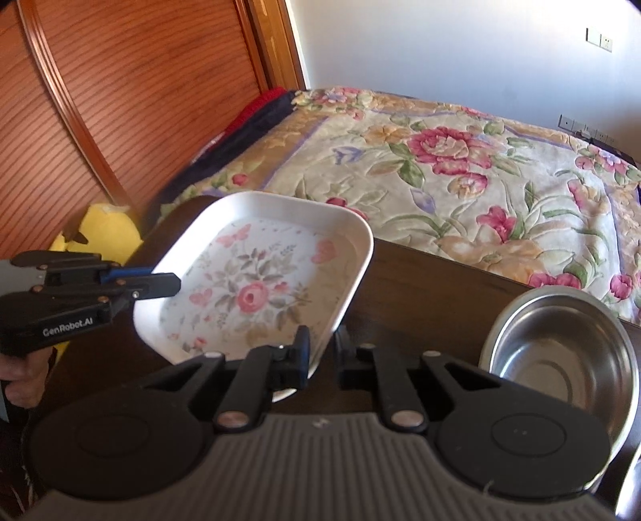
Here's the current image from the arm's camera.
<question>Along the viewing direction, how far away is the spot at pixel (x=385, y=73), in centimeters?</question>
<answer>Roughly 160 centimeters from the viewpoint.</answer>
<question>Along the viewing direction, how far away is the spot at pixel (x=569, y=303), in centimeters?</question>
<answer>Roughly 15 centimeters from the viewpoint.</answer>
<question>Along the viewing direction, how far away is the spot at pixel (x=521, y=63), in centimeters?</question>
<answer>Roughly 108 centimeters from the viewpoint.</answer>
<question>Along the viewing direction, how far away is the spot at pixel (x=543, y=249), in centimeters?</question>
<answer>Roughly 52 centimeters from the viewpoint.</answer>
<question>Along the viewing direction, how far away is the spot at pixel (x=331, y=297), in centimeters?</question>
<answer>Roughly 17 centimeters from the viewpoint.</answer>
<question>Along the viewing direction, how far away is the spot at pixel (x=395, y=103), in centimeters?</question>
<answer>Roughly 103 centimeters from the viewpoint.</answer>
